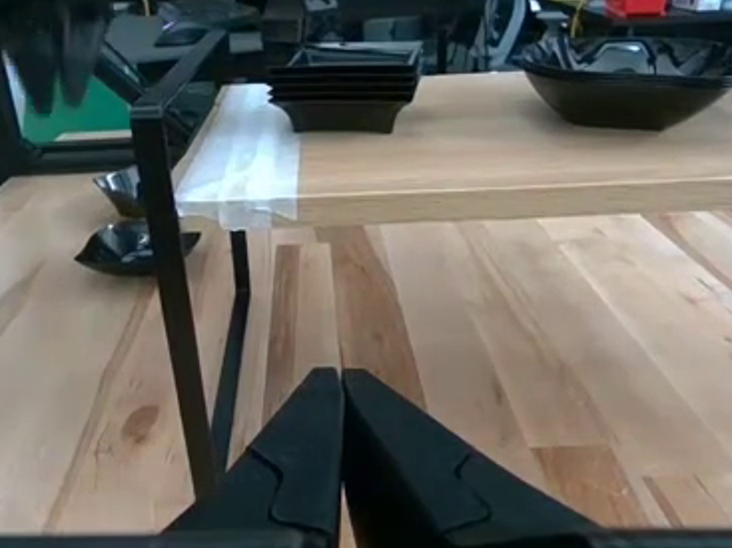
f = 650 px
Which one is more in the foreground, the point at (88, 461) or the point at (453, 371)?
The point at (88, 461)
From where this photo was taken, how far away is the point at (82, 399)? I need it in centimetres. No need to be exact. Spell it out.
Thirty-five centimetres
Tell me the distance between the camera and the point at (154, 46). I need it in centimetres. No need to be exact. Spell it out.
One hundred fourteen centimetres
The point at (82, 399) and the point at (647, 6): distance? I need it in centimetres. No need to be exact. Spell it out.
Two hundred seventy-four centimetres
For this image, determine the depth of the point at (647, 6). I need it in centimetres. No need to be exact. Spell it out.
Two hundred fifty-seven centimetres
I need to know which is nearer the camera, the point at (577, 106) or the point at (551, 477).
The point at (577, 106)
